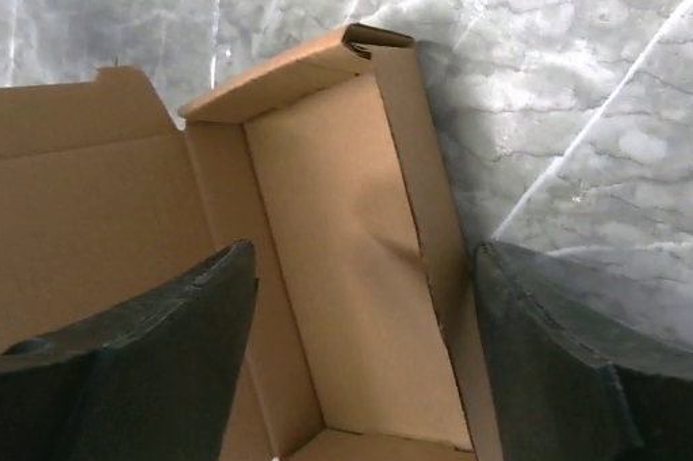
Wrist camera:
Along the camera's viewing axis, the sharp brown cardboard paper box at pixel column 76, row 188 is 0.151m out.
Measured against the claw, the sharp brown cardboard paper box at pixel column 76, row 188 lies left.
